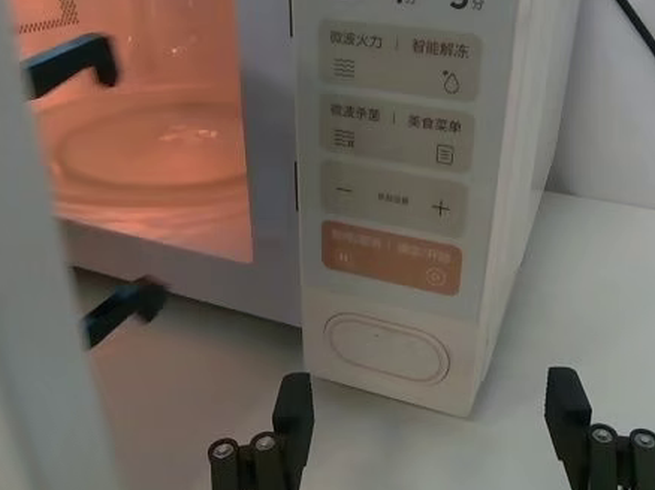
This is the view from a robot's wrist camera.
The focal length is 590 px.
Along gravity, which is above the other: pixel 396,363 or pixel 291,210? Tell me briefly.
It's pixel 291,210.
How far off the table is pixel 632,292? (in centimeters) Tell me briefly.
Its height is 0 cm.
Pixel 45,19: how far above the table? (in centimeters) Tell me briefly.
Its height is 12 cm.
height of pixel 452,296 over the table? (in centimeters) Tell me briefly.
It's 8 cm up.
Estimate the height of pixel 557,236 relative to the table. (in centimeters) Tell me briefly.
It's 0 cm up.
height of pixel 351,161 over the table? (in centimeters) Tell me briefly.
Its height is 13 cm.
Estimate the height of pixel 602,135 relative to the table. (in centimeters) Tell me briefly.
Its height is 6 cm.
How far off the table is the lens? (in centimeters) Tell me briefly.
The camera is at 21 cm.
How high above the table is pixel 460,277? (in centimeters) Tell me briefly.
Its height is 9 cm.
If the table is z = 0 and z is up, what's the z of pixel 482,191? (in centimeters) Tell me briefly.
It's 12 cm up.
